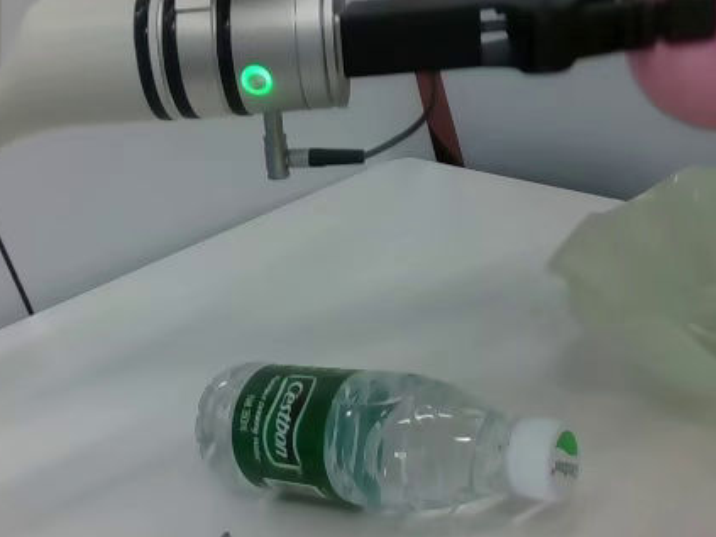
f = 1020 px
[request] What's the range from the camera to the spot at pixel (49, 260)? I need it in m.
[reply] That's 0.840 metres.
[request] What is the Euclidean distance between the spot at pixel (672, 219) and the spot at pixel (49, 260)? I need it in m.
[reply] Just about 0.506 metres.
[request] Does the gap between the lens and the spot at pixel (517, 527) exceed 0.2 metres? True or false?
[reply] true
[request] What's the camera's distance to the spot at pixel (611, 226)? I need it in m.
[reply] Close to 0.551 metres.
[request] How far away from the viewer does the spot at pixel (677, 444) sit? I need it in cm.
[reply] It's roughly 44.1 centimetres from the lens.
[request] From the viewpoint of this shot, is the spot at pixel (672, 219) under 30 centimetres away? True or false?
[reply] false
